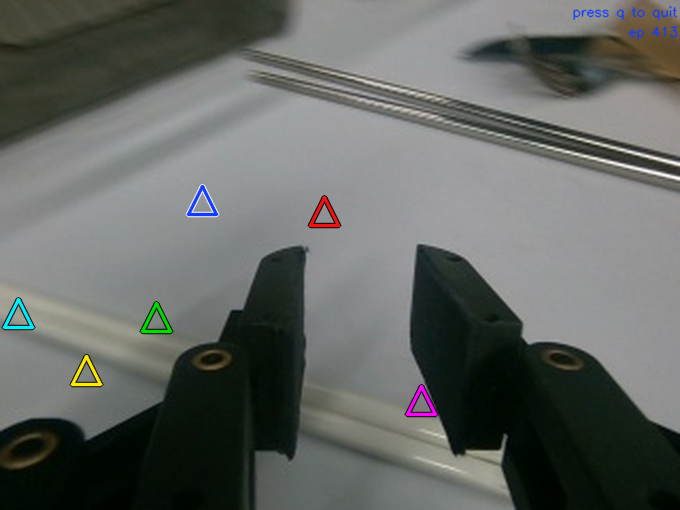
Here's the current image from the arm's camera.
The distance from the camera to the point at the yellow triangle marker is 12.6 centimetres.
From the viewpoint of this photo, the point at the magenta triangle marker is 13.8 centimetres away.
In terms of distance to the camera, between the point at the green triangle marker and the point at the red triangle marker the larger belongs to the point at the red triangle marker.
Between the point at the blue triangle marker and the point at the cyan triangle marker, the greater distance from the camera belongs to the point at the blue triangle marker.
